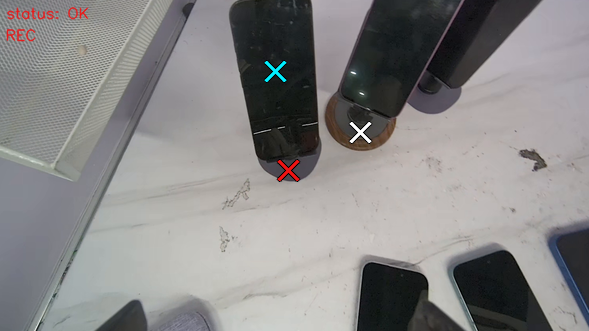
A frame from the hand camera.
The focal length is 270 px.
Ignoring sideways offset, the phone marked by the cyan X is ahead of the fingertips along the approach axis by 8 inches.
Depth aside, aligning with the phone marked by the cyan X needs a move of 0 inches left and 2 inches up.
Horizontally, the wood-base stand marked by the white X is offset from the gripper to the right.
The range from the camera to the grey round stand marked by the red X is 14 inches.
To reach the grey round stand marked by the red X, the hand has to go right.
